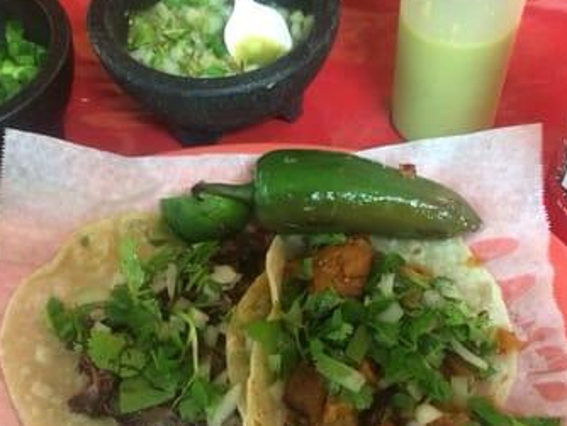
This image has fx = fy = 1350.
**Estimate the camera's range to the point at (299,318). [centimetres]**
52.0 cm

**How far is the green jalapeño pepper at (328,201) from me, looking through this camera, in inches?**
21.5 in

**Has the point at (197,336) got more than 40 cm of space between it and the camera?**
Yes

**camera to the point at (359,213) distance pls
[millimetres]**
549 mm

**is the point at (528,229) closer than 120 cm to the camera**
Yes

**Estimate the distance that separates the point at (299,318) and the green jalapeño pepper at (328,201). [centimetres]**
5.5 cm

